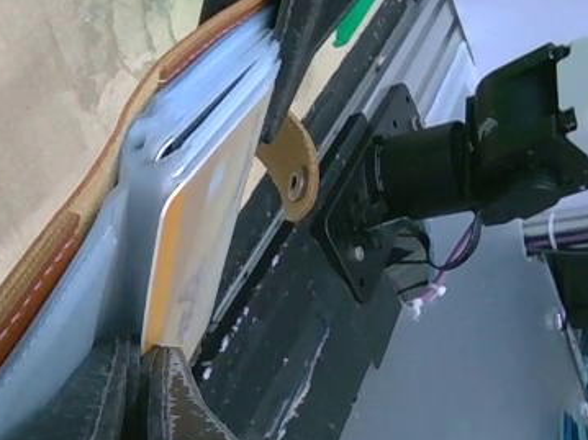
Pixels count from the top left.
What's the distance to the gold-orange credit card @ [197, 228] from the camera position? 14.1 centimeters
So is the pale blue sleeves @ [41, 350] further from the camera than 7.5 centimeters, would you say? yes
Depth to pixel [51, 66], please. 29.3 centimeters
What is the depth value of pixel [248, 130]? 15.5 centimeters
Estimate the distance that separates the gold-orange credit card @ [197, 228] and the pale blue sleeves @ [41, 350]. 5.2 centimeters
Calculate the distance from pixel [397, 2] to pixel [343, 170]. 22.1 centimeters
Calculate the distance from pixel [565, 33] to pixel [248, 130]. 65.7 centimeters
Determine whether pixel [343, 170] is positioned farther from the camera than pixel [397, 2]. no
